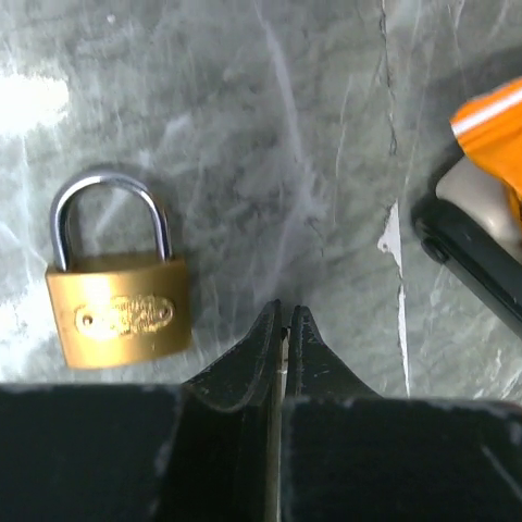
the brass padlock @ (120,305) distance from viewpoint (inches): 4.7
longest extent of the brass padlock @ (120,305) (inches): 2.2
